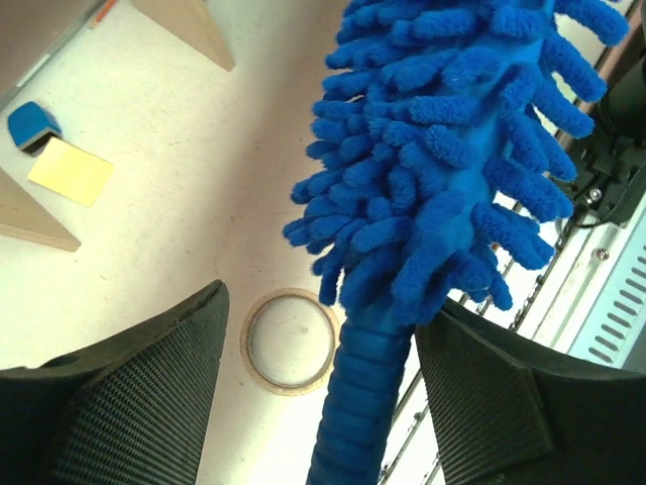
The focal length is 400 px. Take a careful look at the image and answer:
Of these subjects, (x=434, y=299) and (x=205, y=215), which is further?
(x=205, y=215)

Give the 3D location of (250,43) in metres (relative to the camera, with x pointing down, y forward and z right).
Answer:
(-0.214, 0.427, -0.078)

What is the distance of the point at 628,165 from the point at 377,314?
1.130 feet

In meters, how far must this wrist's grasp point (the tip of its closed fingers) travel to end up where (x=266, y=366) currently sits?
0.230

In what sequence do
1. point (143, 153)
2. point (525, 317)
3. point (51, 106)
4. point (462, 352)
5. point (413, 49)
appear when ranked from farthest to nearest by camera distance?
point (51, 106) → point (143, 153) → point (525, 317) → point (413, 49) → point (462, 352)

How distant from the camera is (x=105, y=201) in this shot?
16.17 inches

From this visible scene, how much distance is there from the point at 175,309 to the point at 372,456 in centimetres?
7.2

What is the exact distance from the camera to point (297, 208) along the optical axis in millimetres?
380

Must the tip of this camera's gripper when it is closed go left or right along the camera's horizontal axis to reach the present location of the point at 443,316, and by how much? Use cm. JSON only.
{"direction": "right", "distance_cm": 3.5}

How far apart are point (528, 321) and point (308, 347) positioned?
0.622ft

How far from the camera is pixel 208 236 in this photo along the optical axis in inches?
15.26

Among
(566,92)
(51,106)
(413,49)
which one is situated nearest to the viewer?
(413,49)

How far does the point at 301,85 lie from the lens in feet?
1.340

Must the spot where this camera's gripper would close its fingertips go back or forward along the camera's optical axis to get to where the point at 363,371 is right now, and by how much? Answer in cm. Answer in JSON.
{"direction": "back", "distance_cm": 3.2}

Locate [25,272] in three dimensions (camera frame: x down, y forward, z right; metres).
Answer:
(0.031, 0.406, -0.308)

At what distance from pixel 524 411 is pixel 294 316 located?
30.2 cm

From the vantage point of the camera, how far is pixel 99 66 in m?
0.448

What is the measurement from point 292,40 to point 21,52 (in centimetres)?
31.2

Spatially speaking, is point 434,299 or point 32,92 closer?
point 434,299

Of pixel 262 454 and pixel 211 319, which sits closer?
pixel 211 319

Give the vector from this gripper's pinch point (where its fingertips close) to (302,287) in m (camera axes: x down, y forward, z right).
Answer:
(0.024, 0.216, -0.017)

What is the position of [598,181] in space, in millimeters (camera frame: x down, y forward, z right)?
(-52, 338, 237)

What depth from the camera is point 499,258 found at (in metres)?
0.348

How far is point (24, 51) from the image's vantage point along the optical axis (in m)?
0.448

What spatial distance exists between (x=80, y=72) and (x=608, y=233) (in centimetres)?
56.7

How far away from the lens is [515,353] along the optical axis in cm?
8.1

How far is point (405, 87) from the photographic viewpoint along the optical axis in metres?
0.115
